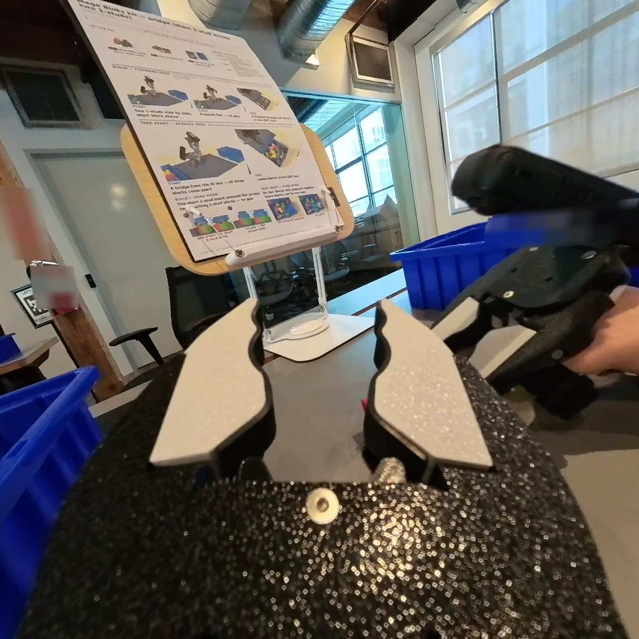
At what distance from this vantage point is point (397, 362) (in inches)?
3.48

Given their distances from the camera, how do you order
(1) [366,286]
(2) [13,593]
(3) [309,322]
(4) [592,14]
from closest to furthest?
1. (2) [13,593]
2. (3) [309,322]
3. (1) [366,286]
4. (4) [592,14]

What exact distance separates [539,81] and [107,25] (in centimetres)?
433.7

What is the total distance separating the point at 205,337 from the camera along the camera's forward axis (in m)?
0.098

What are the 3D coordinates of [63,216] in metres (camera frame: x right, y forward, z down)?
(-2.655, 2.779, -1.071)

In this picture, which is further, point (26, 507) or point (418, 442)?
point (26, 507)

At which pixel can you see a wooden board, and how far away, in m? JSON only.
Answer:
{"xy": [135, 155], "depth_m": 0.353}

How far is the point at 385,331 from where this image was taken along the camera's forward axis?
103 mm

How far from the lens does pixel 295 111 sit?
13.903 feet

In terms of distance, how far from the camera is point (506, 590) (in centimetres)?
4.0

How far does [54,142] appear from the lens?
2.664 metres

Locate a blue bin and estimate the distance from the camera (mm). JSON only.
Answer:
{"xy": [41, 432], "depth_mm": 137}

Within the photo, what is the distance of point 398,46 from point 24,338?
5.477 metres

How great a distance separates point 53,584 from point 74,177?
13.285ft

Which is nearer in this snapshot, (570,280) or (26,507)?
(26,507)

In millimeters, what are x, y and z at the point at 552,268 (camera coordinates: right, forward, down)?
(142, 164, -31)

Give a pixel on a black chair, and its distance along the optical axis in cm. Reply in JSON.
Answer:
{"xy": [193, 304], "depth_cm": 158.9}

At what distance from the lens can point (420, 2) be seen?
10.203ft

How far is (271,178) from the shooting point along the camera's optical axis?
1.469ft

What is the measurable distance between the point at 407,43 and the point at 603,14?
6.512 ft
